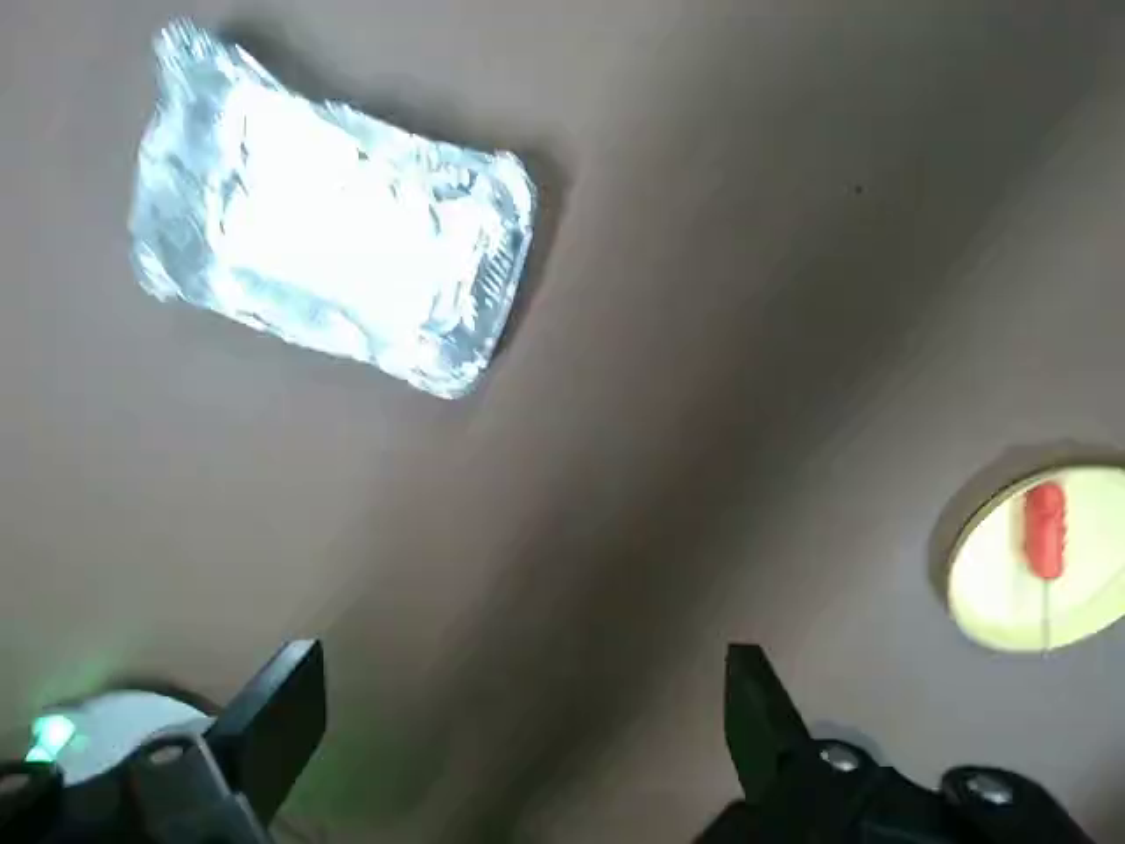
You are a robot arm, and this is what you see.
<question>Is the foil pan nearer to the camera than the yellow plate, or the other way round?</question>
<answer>Going with the foil pan.</answer>
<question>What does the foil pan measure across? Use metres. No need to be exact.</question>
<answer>About 0.15 m across.</answer>
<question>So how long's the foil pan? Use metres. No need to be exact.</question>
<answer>That's around 0.23 m.</answer>
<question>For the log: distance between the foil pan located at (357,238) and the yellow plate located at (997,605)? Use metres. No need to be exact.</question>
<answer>approx 0.61 m</answer>
